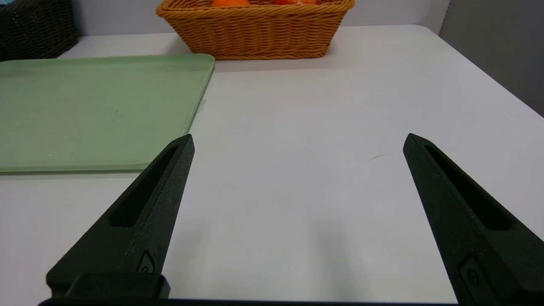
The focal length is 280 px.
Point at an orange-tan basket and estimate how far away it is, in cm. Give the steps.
Pixel: (261, 31)
Opposite edges: (174, 29), (336, 29)
Size in pixels = 336 - 174 = 162 px
True size ~ 24.3 cm
Distance = focal length * true size / size in pixels = 280 * 24.3 / 162 = 42.0 cm
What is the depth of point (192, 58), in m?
0.45
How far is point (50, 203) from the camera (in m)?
0.24
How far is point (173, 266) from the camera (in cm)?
19.5
